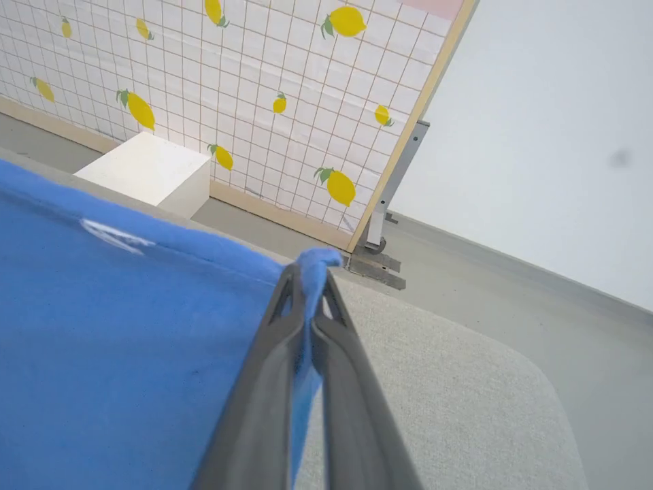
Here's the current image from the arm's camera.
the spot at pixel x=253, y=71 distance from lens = 75.1 centimetres.
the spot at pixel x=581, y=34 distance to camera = 73.5 centimetres.
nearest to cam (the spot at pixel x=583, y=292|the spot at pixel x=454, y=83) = The spot at pixel x=454, y=83.
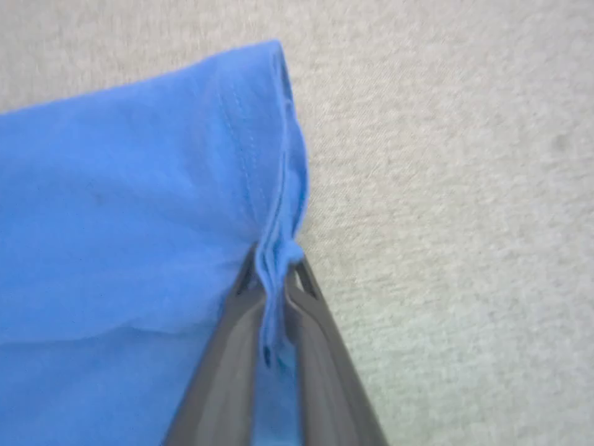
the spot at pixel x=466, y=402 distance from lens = 11.3 centimetres.
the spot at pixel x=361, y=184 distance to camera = 12.3 centimetres.
